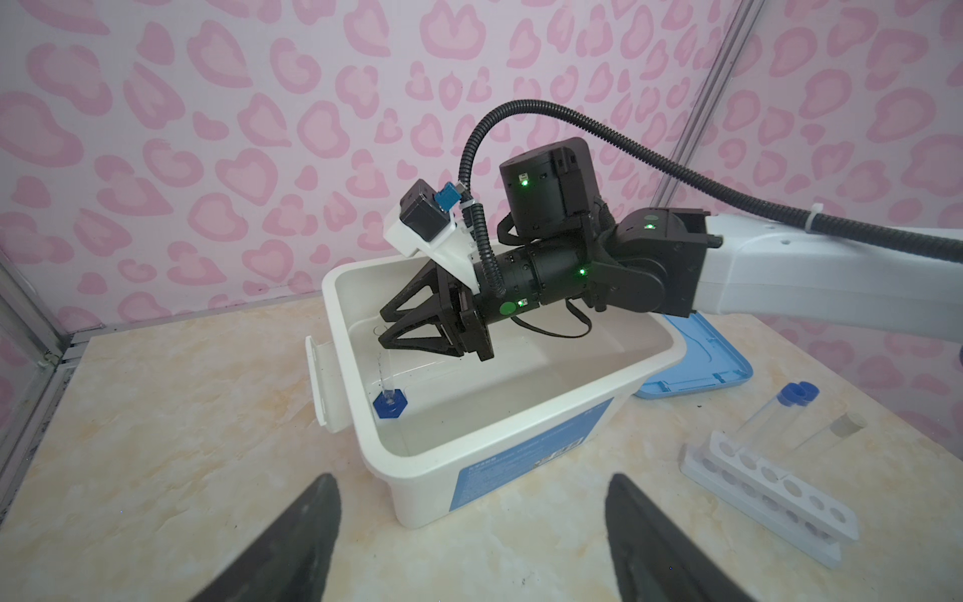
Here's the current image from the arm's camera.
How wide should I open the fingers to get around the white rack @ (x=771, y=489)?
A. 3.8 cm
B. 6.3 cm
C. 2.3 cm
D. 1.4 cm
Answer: B. 6.3 cm
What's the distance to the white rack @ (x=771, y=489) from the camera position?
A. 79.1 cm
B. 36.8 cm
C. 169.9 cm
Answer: B. 36.8 cm
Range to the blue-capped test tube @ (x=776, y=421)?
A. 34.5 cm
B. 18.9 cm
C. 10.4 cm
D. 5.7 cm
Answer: A. 34.5 cm
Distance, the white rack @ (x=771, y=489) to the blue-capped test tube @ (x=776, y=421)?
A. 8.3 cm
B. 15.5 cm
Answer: A. 8.3 cm
